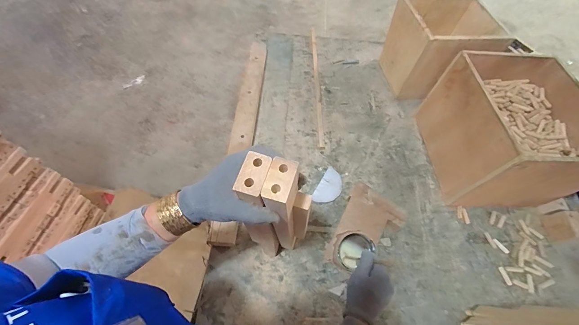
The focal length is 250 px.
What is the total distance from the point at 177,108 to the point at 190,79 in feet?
1.169

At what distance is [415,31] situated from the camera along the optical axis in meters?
0.729

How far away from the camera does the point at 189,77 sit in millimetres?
2041

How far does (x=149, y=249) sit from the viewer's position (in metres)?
0.324

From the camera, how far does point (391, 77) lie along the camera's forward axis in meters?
0.897

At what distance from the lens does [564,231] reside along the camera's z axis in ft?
2.009

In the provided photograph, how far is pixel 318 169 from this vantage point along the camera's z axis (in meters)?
0.707

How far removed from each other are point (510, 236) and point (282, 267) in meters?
0.586

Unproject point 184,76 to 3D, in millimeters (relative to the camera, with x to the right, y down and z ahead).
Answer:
(-851, -691, 2045)

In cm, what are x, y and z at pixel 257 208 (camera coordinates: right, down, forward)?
(-3.6, 5.2, 28.1)

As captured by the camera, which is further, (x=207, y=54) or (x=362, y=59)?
(x=207, y=54)

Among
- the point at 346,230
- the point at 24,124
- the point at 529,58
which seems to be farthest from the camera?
the point at 24,124

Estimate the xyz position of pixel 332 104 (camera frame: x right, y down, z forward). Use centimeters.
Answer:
(14.2, -19.1, 84.0)

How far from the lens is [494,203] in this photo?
676 mm

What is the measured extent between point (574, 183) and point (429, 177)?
28.3 centimetres

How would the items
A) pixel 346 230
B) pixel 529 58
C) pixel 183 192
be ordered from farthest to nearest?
pixel 529 58
pixel 346 230
pixel 183 192

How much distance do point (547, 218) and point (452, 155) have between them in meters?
0.299

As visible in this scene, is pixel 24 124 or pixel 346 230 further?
pixel 24 124

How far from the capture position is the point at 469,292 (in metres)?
0.567

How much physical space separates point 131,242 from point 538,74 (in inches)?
40.08

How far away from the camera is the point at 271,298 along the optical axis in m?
0.540

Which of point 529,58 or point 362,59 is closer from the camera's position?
point 529,58

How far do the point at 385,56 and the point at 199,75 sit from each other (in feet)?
5.252
